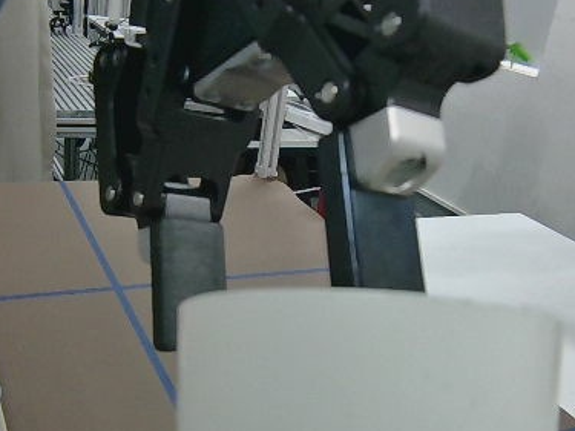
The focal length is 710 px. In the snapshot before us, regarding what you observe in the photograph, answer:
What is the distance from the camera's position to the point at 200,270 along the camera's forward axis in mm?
272

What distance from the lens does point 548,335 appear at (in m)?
0.12

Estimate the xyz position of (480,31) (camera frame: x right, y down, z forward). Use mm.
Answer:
(47, -44, 172)

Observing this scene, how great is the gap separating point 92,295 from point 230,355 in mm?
787

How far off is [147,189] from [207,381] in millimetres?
150

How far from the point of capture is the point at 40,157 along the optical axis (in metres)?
1.73

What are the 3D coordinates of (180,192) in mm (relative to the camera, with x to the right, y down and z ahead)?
(-41, -9, 273)

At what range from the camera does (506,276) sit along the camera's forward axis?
135.3 centimetres

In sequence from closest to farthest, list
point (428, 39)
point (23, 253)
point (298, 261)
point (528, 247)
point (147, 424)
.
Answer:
1. point (428, 39)
2. point (147, 424)
3. point (23, 253)
4. point (298, 261)
5. point (528, 247)

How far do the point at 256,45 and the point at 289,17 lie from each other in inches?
0.79

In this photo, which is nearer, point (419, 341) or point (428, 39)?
point (419, 341)

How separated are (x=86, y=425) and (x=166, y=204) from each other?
0.45 metres

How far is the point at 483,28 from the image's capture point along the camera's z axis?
0.17m

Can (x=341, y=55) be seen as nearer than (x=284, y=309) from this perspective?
No

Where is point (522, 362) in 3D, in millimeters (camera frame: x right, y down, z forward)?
(38, 24, 114)

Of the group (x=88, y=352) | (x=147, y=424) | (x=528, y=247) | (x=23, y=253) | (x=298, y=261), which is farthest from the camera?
(x=528, y=247)

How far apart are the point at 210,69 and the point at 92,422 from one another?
503 mm

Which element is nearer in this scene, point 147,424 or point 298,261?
point 147,424

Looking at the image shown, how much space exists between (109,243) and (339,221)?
885 millimetres

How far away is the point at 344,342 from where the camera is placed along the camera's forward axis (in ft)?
0.36

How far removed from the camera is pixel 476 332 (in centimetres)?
11.2

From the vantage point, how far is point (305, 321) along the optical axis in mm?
113

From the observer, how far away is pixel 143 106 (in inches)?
9.92
